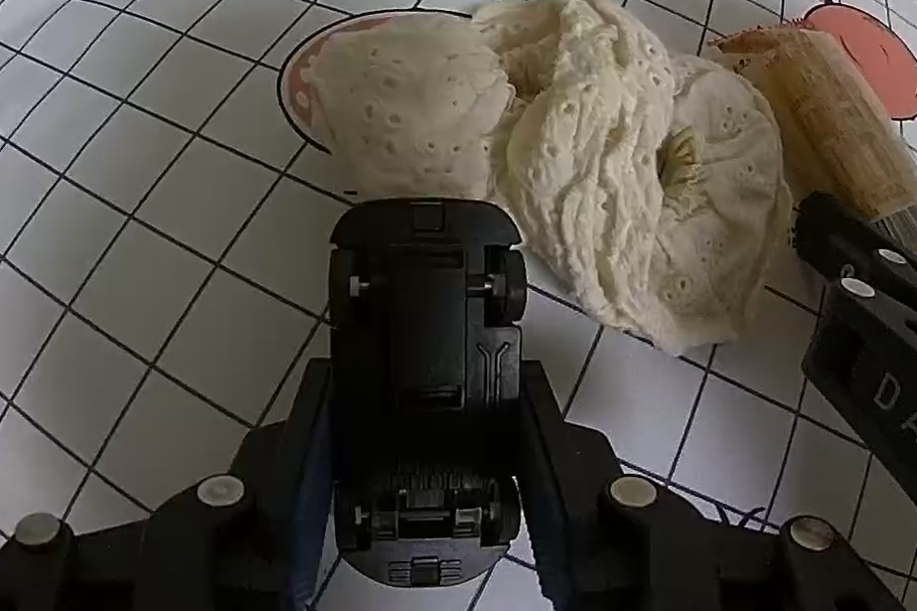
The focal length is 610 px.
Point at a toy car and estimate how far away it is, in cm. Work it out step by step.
Position in the image: (426, 375)
Edges: (332, 390), (519, 395)
Apparent span = sqrt((519 - 332)^2 + (395 - 390)^2) = 187 px
Real span ≈ 3.3 cm
Depth = focal length * real span / apparent span = 610 * 3.3 / 187 = 10.8 cm
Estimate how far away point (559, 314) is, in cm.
13.7
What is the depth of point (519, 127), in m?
0.114
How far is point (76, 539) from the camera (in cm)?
6.8
